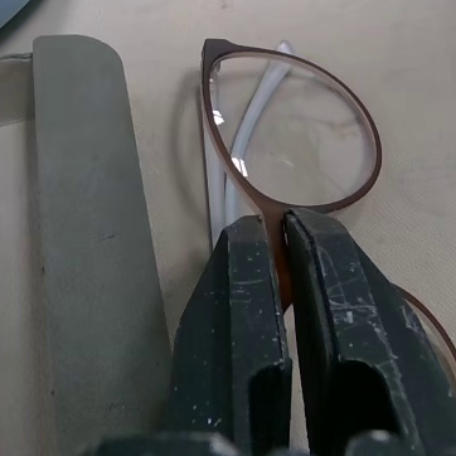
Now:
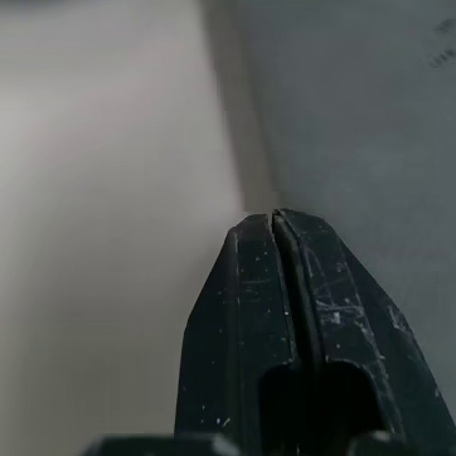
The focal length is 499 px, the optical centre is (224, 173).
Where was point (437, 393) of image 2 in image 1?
on the gripper
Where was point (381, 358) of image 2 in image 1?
on the gripper
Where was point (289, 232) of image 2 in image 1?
on the gripper
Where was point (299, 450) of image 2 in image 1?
on the gripper
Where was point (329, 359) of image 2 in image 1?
on the gripper
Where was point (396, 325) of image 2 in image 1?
on the gripper
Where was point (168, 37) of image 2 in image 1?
out of view
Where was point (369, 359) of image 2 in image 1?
on the gripper
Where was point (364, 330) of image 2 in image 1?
on the gripper
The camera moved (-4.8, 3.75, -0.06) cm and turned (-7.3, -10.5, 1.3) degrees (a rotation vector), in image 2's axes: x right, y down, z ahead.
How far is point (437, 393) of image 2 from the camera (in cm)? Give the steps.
Same point in image 1: it moves with the camera, so can't triangulate
Depth by eye: about 5.9 cm
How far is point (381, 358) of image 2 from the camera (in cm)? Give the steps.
Same point in image 1: it moves with the camera, so can't triangulate
Depth by eye: about 6.1 cm
